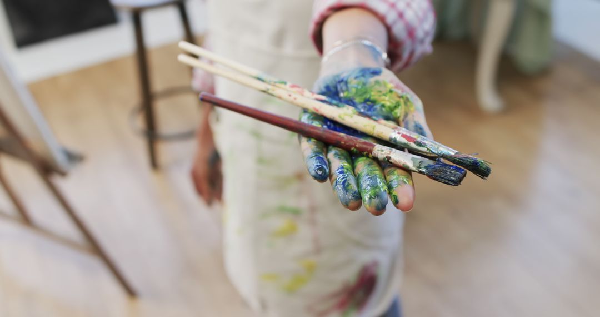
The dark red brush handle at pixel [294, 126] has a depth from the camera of 757 millimeters.
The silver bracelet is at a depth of 822 millimeters.
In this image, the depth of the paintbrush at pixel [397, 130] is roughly 734 millimeters.
